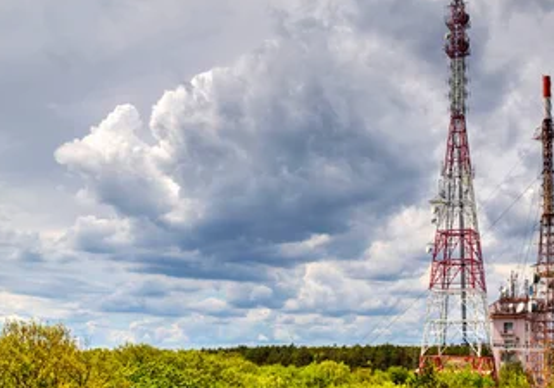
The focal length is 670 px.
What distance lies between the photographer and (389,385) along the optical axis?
7236 centimetres

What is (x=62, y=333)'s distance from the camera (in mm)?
48813

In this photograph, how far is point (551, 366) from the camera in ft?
251

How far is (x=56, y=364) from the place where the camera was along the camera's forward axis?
44351mm

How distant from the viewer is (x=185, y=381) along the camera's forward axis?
227 feet

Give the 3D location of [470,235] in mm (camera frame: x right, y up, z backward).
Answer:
(21354, -4700, -73058)

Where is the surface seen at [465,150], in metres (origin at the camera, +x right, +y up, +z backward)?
(21.12, 4.69, -74.77)

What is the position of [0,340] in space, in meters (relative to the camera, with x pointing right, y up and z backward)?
(-19.54, -10.48, -47.06)

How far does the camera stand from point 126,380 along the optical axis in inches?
2721

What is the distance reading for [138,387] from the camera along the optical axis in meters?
66.8

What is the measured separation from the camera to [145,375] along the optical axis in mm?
74126

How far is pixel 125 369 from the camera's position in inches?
3038
